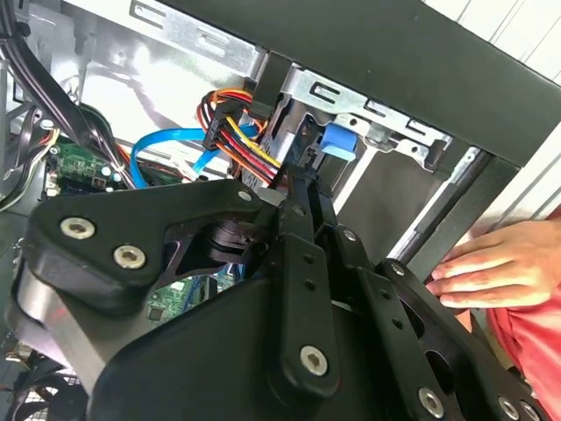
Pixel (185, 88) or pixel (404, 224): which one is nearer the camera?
pixel (404, 224)
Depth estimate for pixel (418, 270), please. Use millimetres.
193 millimetres
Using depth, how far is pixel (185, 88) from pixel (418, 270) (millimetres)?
231 millimetres
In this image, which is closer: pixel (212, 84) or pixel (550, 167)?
pixel (212, 84)
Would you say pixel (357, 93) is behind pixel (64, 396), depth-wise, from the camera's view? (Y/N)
N
